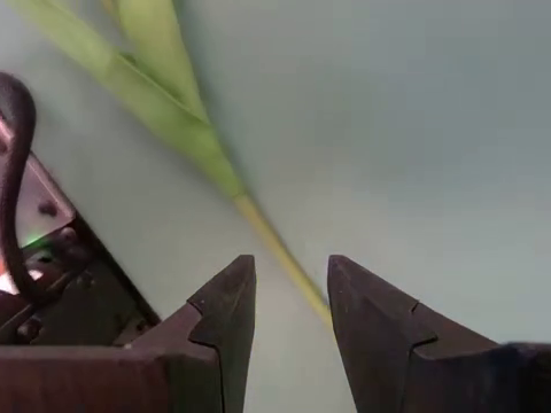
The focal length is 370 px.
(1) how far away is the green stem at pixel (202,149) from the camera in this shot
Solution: 13.3 cm
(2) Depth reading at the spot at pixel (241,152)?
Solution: 13.4 cm
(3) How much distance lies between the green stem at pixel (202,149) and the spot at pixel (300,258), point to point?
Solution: 5.7 cm
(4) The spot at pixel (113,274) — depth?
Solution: 15.4 cm
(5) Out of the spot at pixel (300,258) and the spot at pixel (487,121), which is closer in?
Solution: the spot at pixel (487,121)
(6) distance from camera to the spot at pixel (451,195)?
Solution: 12.2 cm
